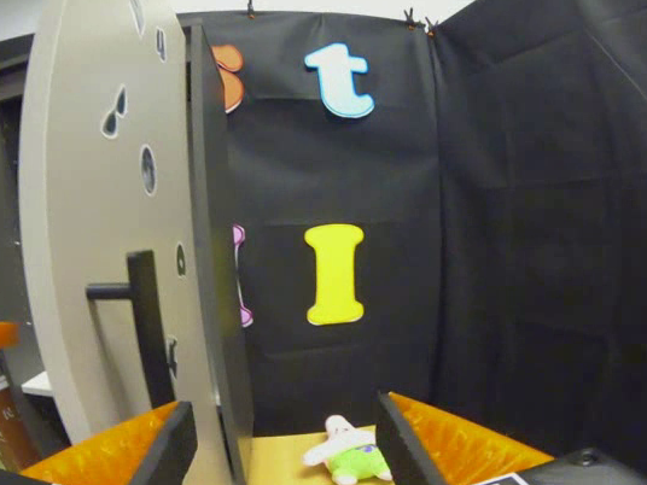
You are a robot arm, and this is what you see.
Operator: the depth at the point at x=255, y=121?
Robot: approximately 43.5 cm
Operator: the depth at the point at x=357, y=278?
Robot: approximately 47.6 cm
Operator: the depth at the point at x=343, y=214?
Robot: approximately 46.8 cm
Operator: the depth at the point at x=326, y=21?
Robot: approximately 46.1 cm
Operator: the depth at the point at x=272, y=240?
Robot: approximately 44.7 cm
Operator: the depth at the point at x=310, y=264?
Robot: approximately 46.0 cm
